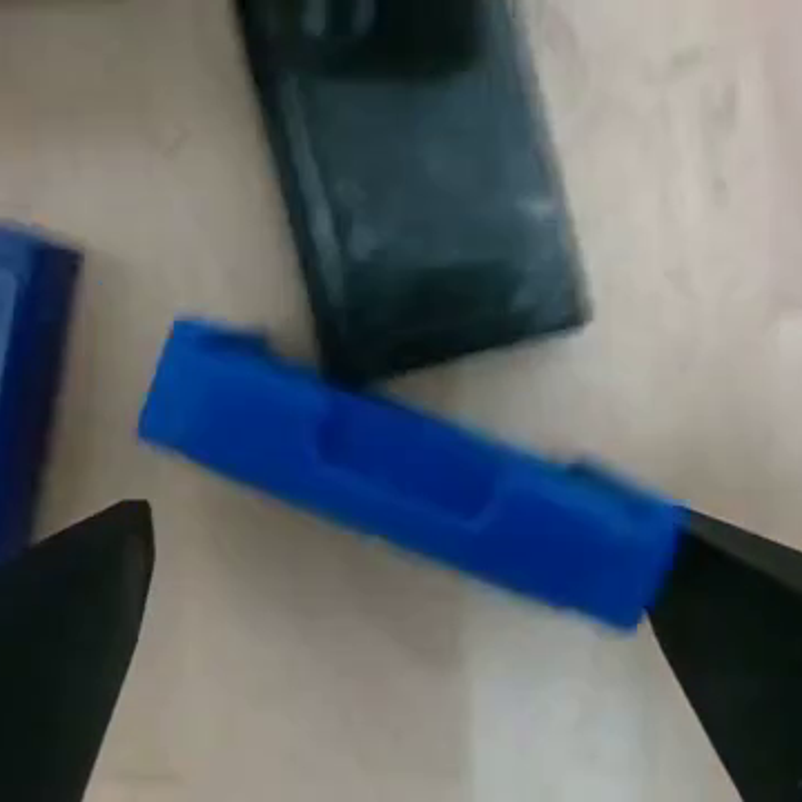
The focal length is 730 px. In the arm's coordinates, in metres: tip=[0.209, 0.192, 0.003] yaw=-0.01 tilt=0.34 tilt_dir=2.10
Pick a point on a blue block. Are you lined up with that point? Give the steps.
Blue block: pixel (546, 526)
Going straight down, the gripper lands at: (388, 527)
Offset right in the image ≈ 0.020 m
Offset up in the image ≈ 0.006 m
Image right, in the arm's axes = (cos(yaw), sin(yaw)) = (cos(-0.01), sin(-0.01)) = (1.000, -0.010)
Image up, in the arm's axes = (-sin(yaw), cos(yaw)) = (0.010, 1.000)
Move = offset right · image right + offset up · image up = 0.020 · (1.000, -0.010) + 0.006 · (0.010, 1.000) = (0.020, 0.006) m
Goal = tip + move = (0.209, 0.192) + (0.020, 0.006) = (0.229, 0.198) m
Distance to move = √(0.020² + 0.006²) = 0.021 m
Lined up (within 0.02 m)? 0.021 ≥ 0.02, so no
